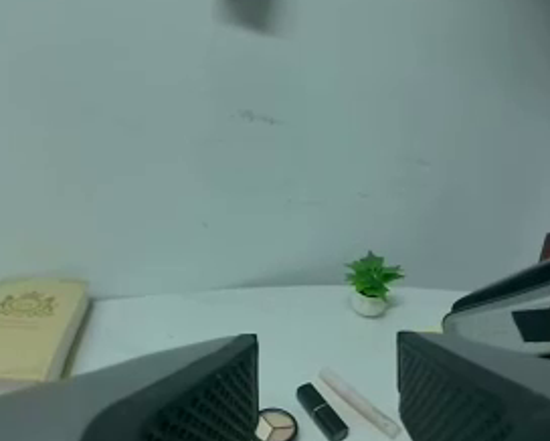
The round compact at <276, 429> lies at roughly 281 mm from the camera.
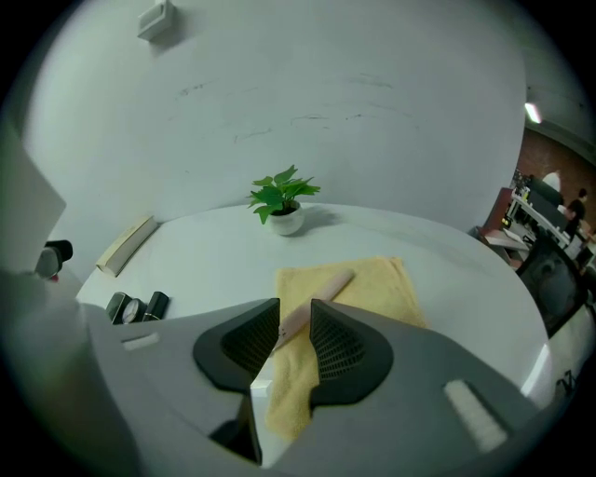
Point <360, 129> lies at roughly 283 mm from the camera.
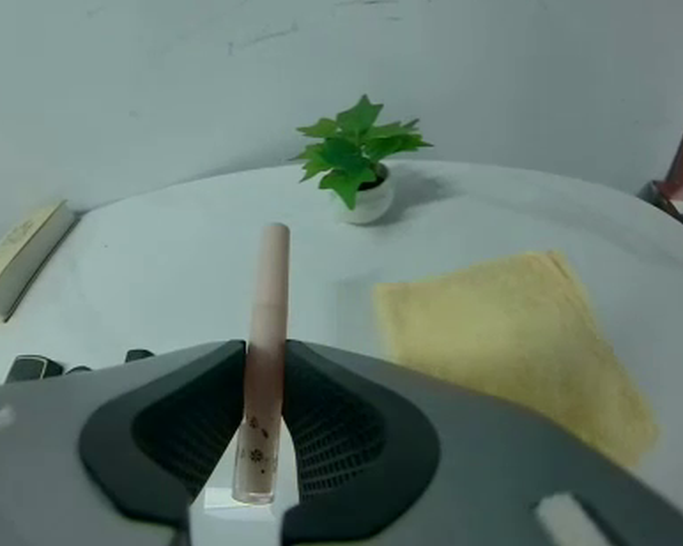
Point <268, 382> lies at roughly 110 mm from the camera.
